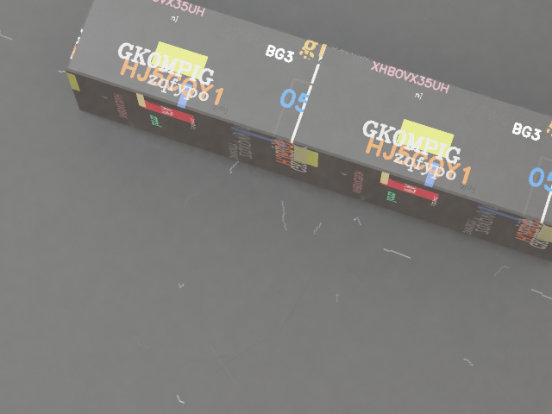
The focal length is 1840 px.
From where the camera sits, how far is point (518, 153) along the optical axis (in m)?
0.63

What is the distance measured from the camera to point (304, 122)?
0.64 metres

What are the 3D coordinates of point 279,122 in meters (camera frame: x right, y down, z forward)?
(0.001, -0.029, 0.638)

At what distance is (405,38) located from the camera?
69.5 cm

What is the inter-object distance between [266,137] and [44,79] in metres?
0.10

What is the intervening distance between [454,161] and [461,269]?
5.5 centimetres

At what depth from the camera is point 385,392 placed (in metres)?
0.66

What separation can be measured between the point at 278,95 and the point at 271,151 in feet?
0.08

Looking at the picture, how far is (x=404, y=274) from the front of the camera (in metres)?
0.67

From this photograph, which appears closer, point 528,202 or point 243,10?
point 528,202

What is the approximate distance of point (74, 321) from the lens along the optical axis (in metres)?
0.67

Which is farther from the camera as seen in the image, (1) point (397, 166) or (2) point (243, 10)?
(2) point (243, 10)

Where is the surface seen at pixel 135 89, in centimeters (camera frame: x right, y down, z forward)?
(-4.9, -4.1, 64.1)

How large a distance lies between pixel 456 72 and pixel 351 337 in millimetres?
109

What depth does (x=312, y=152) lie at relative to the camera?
63.9 centimetres

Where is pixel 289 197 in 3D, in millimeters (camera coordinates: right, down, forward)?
(5, -4, 680)

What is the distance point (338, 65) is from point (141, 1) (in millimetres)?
74

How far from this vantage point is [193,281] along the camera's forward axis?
672 millimetres

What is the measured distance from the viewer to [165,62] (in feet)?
2.11

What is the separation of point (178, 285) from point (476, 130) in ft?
0.41

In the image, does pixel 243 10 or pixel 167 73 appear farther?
pixel 243 10
